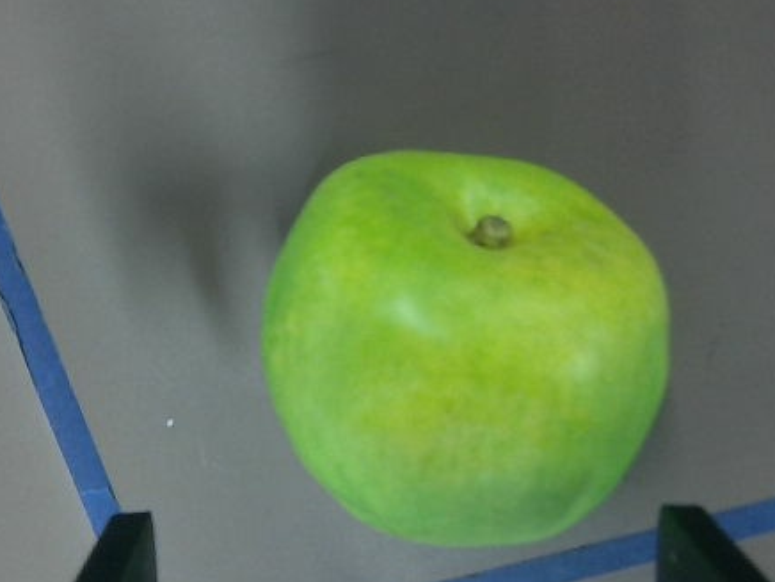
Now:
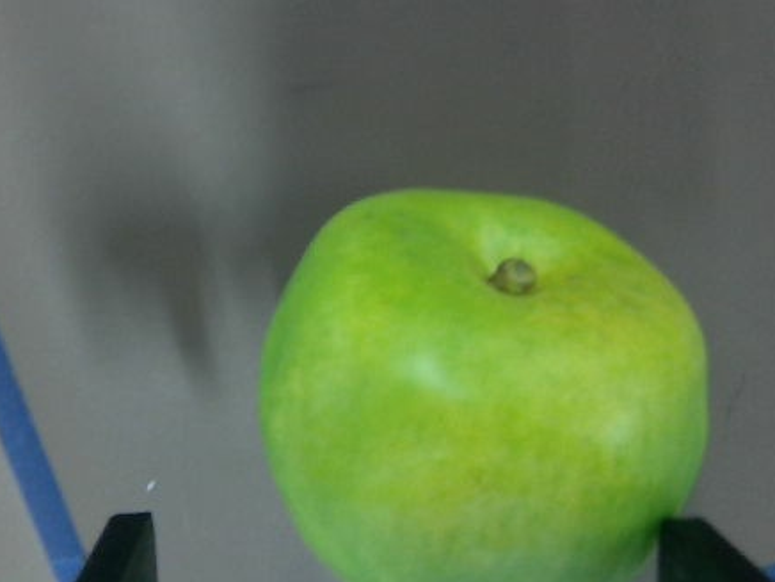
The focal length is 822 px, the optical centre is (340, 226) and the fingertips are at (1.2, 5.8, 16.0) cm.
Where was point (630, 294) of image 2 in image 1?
[595, 249]
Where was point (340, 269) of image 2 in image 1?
[331, 222]
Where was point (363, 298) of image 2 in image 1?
[350, 248]
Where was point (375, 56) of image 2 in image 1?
[373, 26]
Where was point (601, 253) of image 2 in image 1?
[575, 211]
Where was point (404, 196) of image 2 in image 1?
[393, 157]
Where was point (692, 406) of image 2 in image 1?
[649, 351]
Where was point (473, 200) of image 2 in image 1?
[459, 161]
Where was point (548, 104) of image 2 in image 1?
[534, 71]
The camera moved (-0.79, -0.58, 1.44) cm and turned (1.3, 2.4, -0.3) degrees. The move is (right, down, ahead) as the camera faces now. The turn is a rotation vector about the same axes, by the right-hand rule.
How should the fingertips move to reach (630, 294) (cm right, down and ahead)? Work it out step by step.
In image 1: (595, 249)
Lens distortion: small
Corrected for the turn = (595, 249) rotated by (-1.3, -2.4, 0.3) degrees = (558, 269)
Shift in x = 558 - 630 = -72 px
Pixels from centre = 558 - 340 = 218 px
Depth = (focal length × move right - pixels from centre × move ahead) / shift = (822 × (-0.79) - 218 × 1.44) / (-72) = (-649.38 - 313.92) / (-72) = -963.3 / (-72) = 13.4 cm
Right of the camera = (x - centre x) × depth / focal length = (630 - 340) × 13.4 / 822 = 4.7 cm
Down from the camera = (y - centre y) × depth / focal length = (294 - 226) × 13.4 / 822 = 1.1 cm
Offset = (right, down, depth) - fingertips = (4.7, 1.1, 13.4) - (1.2, 5.8, 16.0) = (3.5, -4.7, -2.6) cm
Would closing now pinch that exact spot? no
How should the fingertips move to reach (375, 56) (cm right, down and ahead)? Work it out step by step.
In image 1: (373, 26)
Lens distortion: small
Corrected for the turn = (373, 26) rotated by (-1.3, -2.4, 0.3) degrees = (339, 46)
Shift in x = 339 - 375 = -36 px
Pixels from centre = 339 - 340 = -1 px
Depth = (focal length × move right - pixels from centre × move ahead) / shift = (822 × (-0.79) - (-1) × 1.44) / (-36) = (-649.38 - (-1.44)) / (-36) = -647.94 / (-36) = 18.0 cm
Right of the camera = (x - centre x) × depth / focal length = (375 - 340) × 18.0 / 822 = 0.8 cm
Down from the camera = (y - centre y) × depth / focal length = (56 - 226) × 18.0 / 822 = -3.7 cm
Offset = (right, down, depth) - fingertips = (0.8, -3.7, 18.0) - (1.2, 5.8, 16.0) = (-0.4, -9.5, 2.0) cm
Would closing now pinch that exact spot? no
